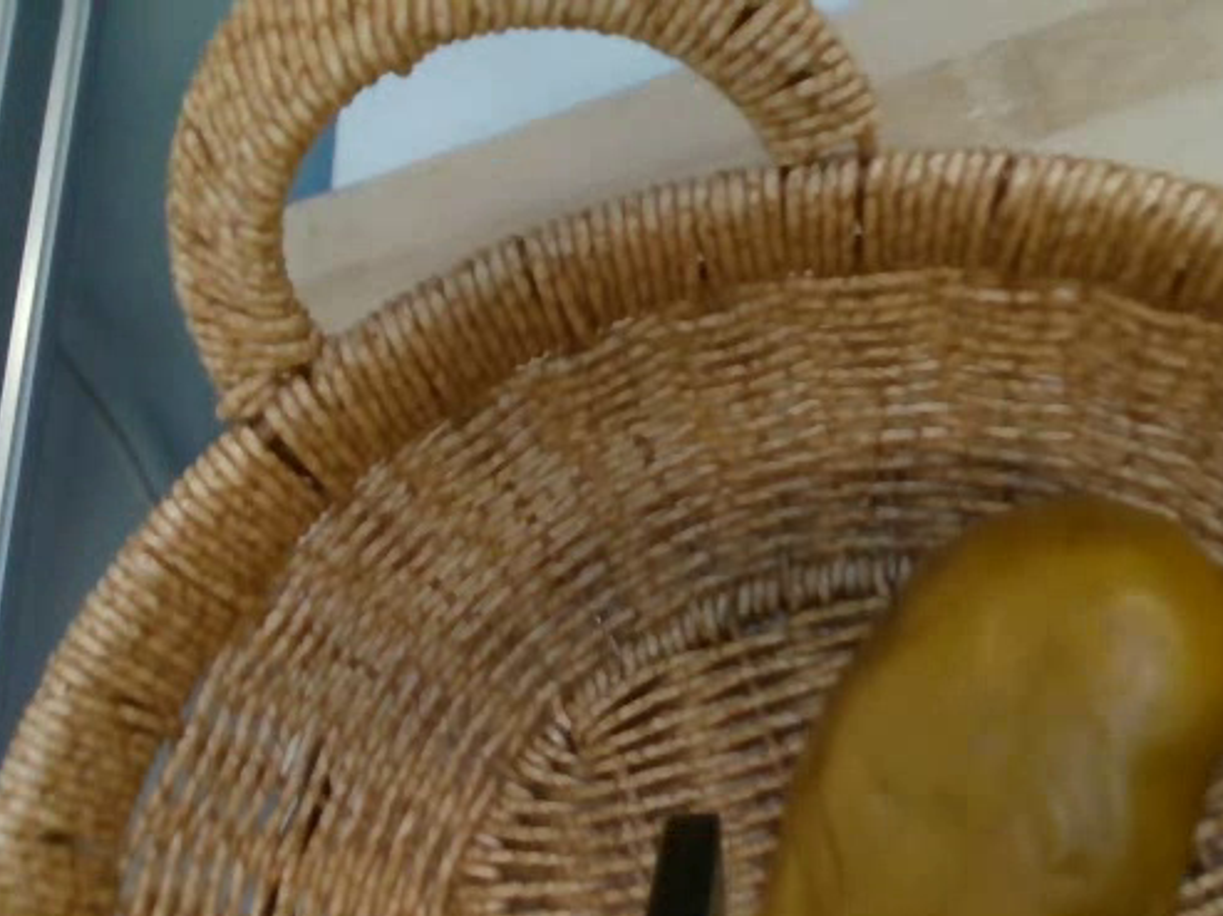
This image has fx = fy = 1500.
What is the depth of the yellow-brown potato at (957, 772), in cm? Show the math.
Actual size ≈ 5.6 cm
Edge pixels: (816, 725), (1192, 852)
Size in pixels = √((1192 − 816)² + (852 − 725)²) = 397 px
Distance = focal length × actual size ÷ size in pixels = 1500 × 5.6 ÷ 397 = 21.2 cm
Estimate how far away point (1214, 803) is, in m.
0.253
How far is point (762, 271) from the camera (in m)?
0.236
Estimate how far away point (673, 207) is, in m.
0.226
